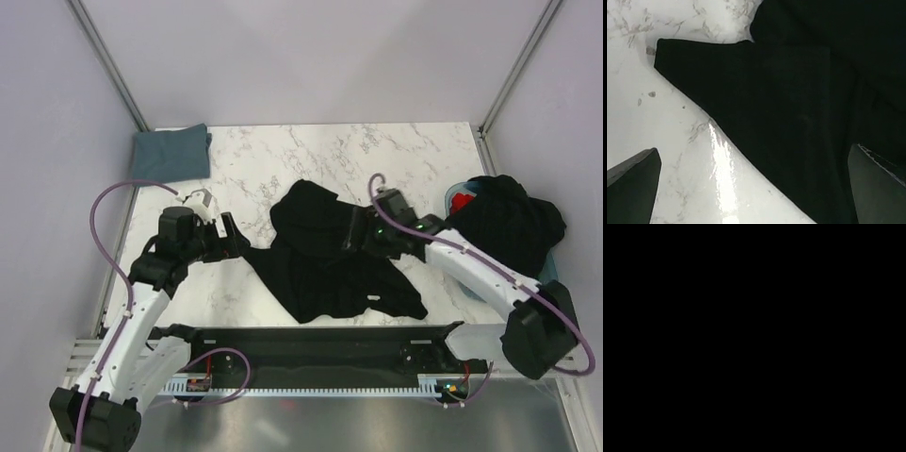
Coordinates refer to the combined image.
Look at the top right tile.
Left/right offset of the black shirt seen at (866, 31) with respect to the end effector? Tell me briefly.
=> I'd say 10.5 cm to the right.
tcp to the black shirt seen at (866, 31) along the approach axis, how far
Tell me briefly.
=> 18.3 cm or so.
